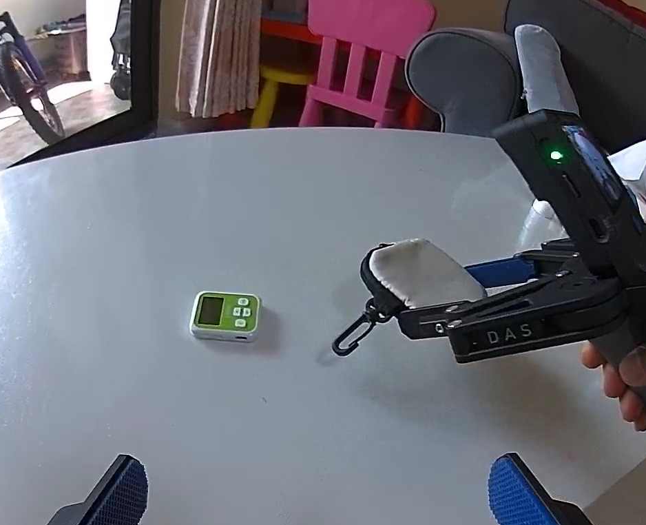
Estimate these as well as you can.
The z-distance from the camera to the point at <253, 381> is 25.2 centimetres.
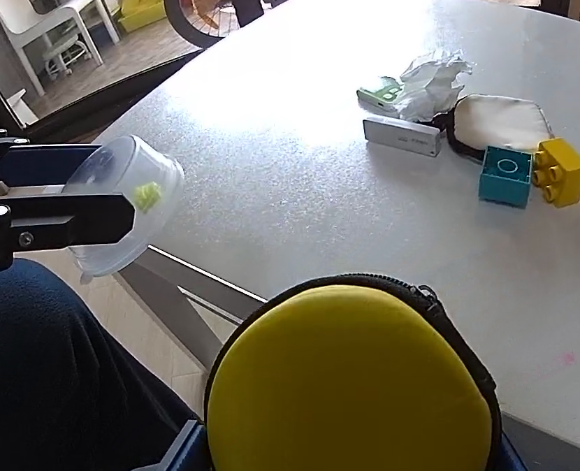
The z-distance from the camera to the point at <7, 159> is 16.2 centimetres.
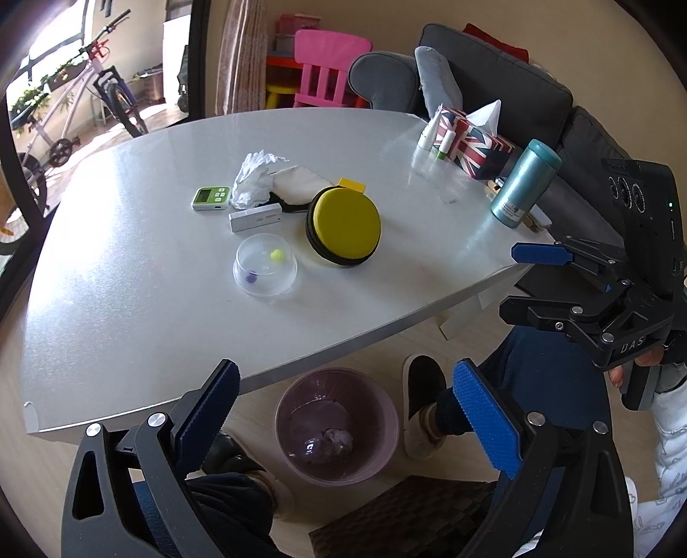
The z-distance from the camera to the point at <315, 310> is 23.0 centimetres.
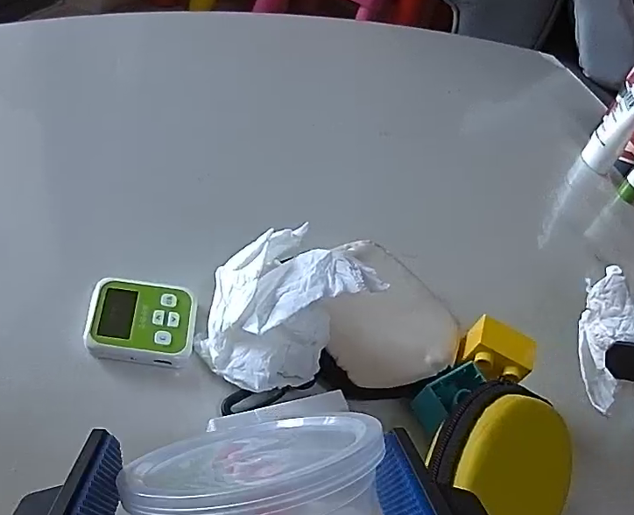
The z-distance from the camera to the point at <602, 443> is 26.2 centimetres.
